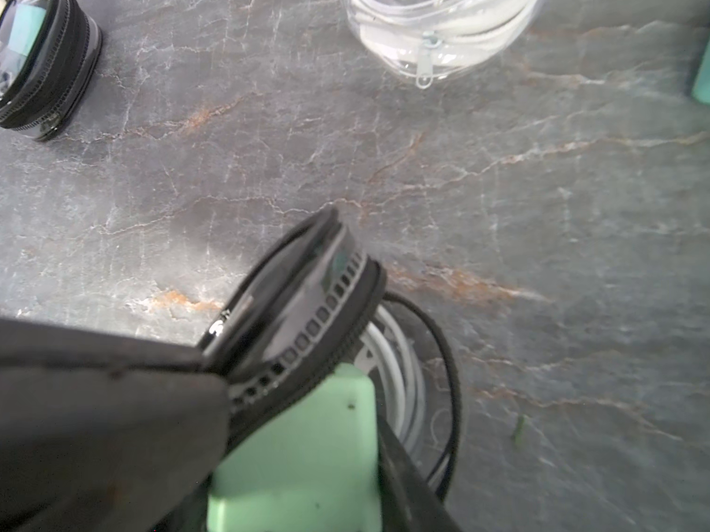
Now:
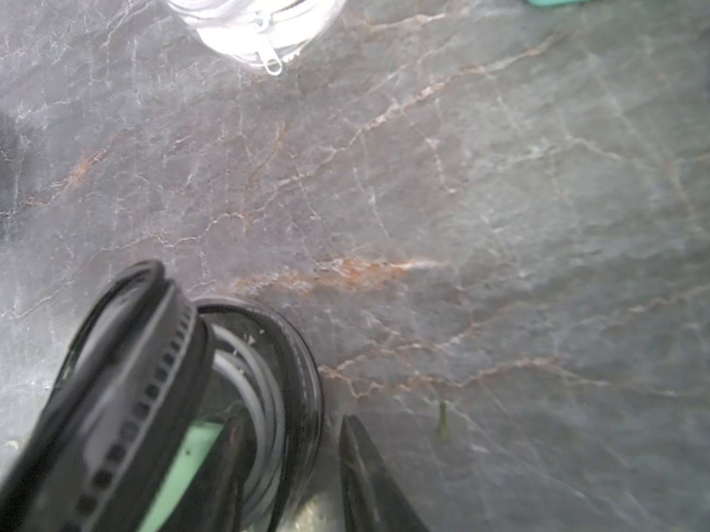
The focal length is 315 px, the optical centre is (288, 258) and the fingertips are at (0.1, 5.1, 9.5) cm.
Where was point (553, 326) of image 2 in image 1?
[641, 379]
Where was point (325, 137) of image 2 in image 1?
[459, 158]
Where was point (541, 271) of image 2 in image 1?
[641, 331]
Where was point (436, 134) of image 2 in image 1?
[570, 186]
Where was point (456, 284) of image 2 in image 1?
[558, 320]
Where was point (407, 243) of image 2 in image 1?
[519, 273]
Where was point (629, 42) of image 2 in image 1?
out of view
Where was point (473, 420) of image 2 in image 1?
[546, 438]
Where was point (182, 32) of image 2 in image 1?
[332, 19]
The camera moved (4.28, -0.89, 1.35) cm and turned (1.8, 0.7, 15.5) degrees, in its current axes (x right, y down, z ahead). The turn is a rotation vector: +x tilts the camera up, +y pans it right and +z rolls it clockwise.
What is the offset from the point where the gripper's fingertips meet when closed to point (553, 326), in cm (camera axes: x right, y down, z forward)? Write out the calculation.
Match in image 1: (641, 379)
Lens distortion: small
With the camera's turn undone = (641, 379) rotated by (-1.8, -0.7, -15.5) degrees = (656, 290)
Shift in x = 656 − 553 = 103 px
Pixels from centre = 656 − 288 = 368 px
Depth = (focal length × move right − pixels from centre × move ahead) / shift = (315 × 4.28 − 368 × 1.35) / 103 = (1348.2 − 496.8) / 103 = 851.4 / 103 = 8.3 cm
Right of the camera = (x − centre x) × depth / focal length = (553 − 288) × 8.3 / 315 = 7.0 cm
Down from the camera = (y − centre y) × depth / focal length = (326 − 258) × 8.3 / 315 = 1.8 cm
Offset = (right, down, depth) − fingertips = (7.0, 1.8, 8.3) − (0.1, 5.1, 9.5) = (6.9, -3.3, -1.2) cm
If I closed now, would that point be between the fingertips? no
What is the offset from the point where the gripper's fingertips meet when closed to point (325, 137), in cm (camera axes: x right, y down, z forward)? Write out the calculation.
Match in image 1: (459, 158)
Lens distortion: small
With the camera's turn undone = (459, 158) rotated by (-1.8, -0.7, -15.5) degrees = (421, 129)
Shift in x = 421 − 325 = 96 px
Pixels from centre = 421 − 288 = 133 px
Depth = (focal length × move right − pixels from centre × move ahead) / shift = (315 × 4.28 − 133 × 1.35) / 96 = (1348.2 − 179.55) / 96 = 1168.65 / 96 = 12.2 cm
Right of the camera ≈ 1.4 cm
Down from the camera ≈ -4.4 cm
Offset = (right, down, depth) − fingertips = (1.4, -4.4, 12.2) − (0.1, 5.1, 9.5) = (1.3, -9.5, 2.7) cm
If I closed now, would that point be between the fingertips? no
